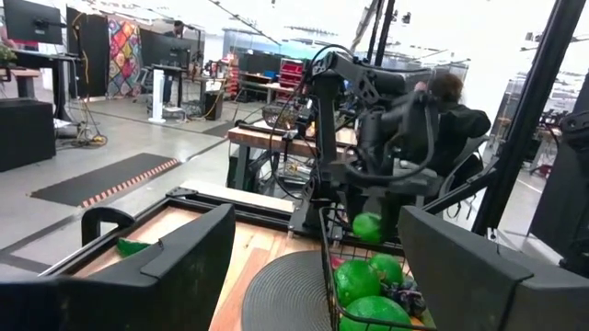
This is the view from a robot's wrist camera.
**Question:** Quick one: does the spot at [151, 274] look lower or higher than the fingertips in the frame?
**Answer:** lower

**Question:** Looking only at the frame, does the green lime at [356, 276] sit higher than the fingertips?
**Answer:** no

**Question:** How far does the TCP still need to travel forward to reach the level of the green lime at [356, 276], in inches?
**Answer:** 9.7 inches

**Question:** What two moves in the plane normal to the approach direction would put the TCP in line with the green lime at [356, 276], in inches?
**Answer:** 2.9 inches to the right, 9.1 inches down

